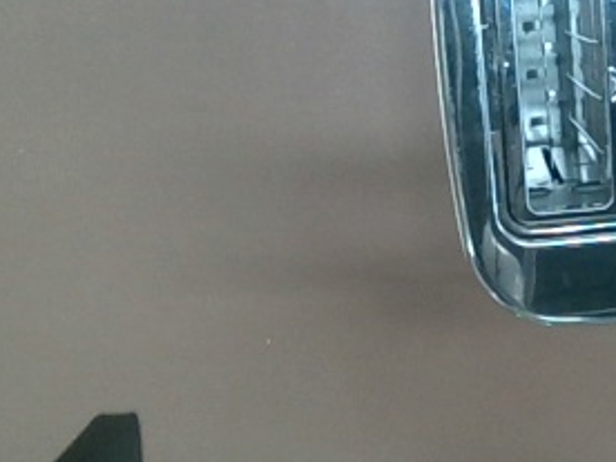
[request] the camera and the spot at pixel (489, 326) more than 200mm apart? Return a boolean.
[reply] true
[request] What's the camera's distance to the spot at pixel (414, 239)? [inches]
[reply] 22.3in
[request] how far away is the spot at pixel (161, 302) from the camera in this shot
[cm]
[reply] 60.6cm
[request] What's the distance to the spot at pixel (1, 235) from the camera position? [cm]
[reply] 61.2cm
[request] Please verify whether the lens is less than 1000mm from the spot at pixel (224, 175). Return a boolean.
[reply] true
